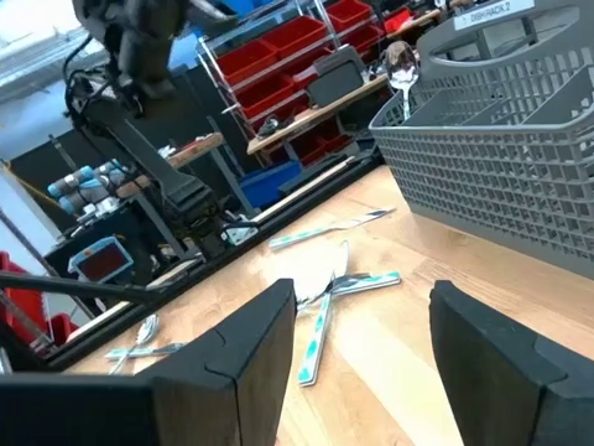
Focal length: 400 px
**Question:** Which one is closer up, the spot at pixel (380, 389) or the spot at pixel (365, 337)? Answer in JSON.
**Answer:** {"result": "spot at pixel (380, 389)"}

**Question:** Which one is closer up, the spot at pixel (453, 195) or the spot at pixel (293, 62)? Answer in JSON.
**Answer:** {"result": "spot at pixel (453, 195)"}

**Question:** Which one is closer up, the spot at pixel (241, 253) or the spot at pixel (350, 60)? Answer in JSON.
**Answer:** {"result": "spot at pixel (241, 253)"}

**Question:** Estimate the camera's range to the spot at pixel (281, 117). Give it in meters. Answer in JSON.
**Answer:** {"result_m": 3.545}

